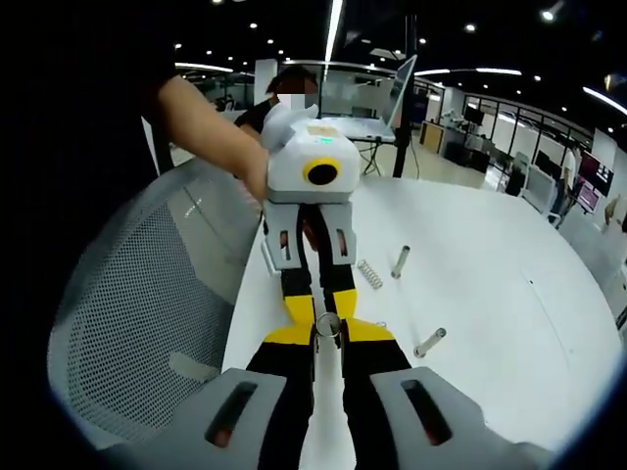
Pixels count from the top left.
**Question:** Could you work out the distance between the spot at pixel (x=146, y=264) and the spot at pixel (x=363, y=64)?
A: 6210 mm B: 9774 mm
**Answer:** A: 6210 mm

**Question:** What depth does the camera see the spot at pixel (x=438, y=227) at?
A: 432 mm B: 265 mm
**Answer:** A: 432 mm

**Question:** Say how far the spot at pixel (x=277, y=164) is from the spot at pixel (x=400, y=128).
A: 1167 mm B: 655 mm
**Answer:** B: 655 mm

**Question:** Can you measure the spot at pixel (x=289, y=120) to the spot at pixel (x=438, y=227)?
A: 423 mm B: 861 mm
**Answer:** A: 423 mm

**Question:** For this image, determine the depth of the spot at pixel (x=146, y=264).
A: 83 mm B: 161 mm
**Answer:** B: 161 mm

